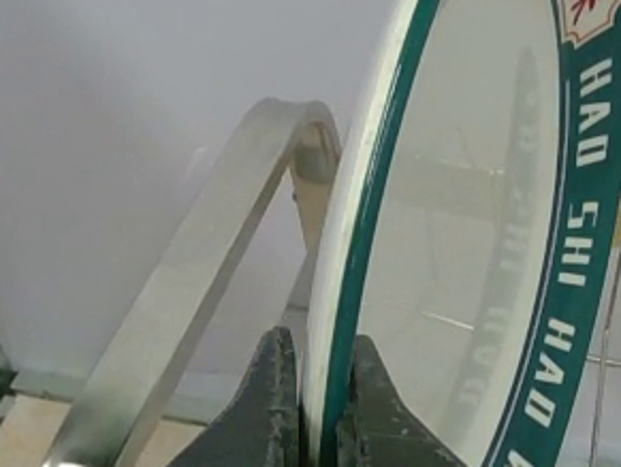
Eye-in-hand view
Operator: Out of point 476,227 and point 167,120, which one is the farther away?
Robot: The farther one is point 167,120.
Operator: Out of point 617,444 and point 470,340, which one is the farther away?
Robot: The farther one is point 617,444.
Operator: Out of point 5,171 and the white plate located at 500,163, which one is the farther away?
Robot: The farther one is point 5,171.
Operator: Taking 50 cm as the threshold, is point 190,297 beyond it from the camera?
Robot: No
